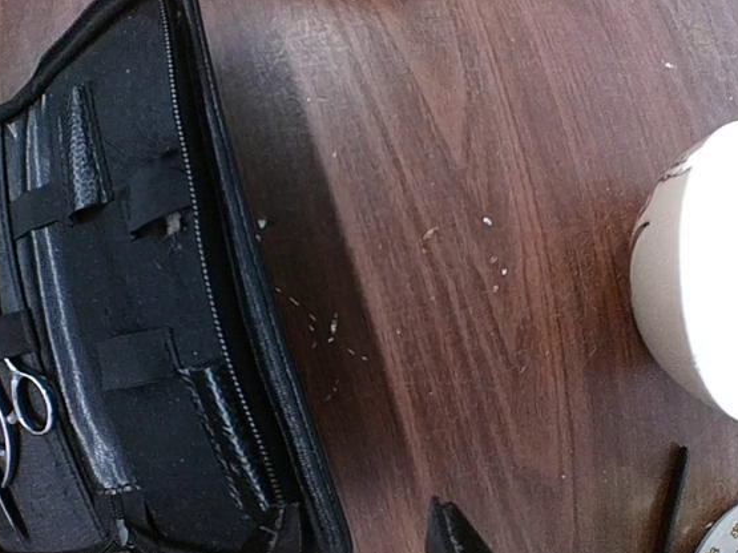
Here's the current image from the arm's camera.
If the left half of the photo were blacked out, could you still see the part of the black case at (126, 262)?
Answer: no
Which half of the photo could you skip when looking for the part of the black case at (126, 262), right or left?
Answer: right
